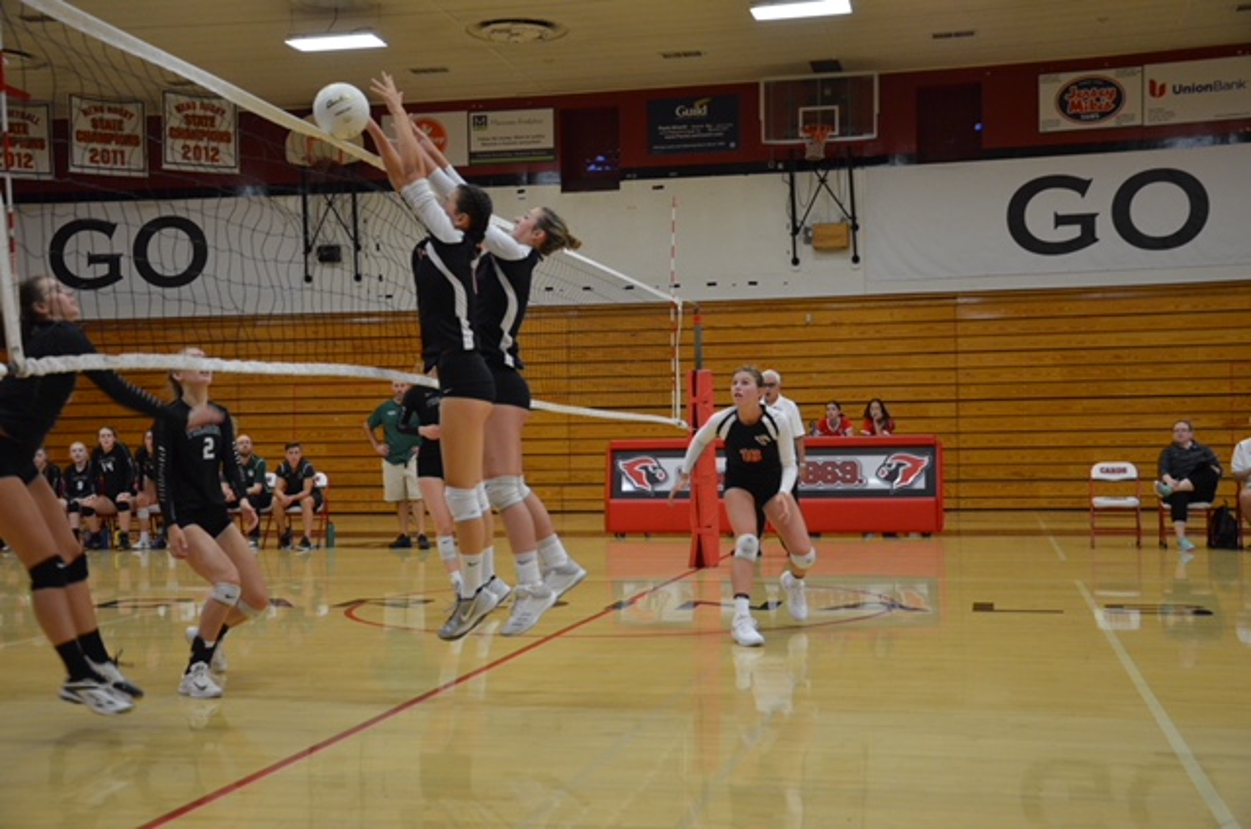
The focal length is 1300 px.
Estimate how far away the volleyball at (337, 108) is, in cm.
600.0
